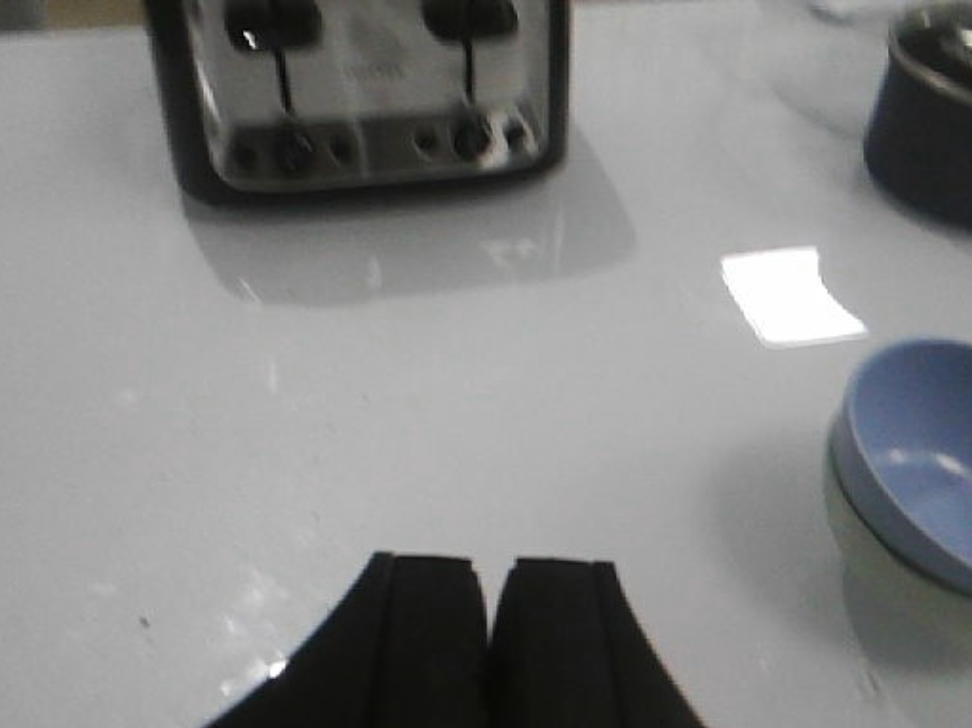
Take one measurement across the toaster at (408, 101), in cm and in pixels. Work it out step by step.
Actual size ≈ 25.1 cm
Endpoints: (162, 101), (565, 101)
Size in the image = 565 - 162 = 403 px
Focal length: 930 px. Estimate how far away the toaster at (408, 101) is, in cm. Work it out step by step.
Depth = focal length · actual size / size in the image = 930 · 25.1 / 403 = 57.9 cm
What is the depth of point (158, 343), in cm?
53.6
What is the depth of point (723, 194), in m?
0.665
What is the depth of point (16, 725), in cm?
37.0
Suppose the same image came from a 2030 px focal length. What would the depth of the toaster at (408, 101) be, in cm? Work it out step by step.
Depth = focal length · actual size / size in the image = 2030 · 25.1 / 403 = 126.4 cm
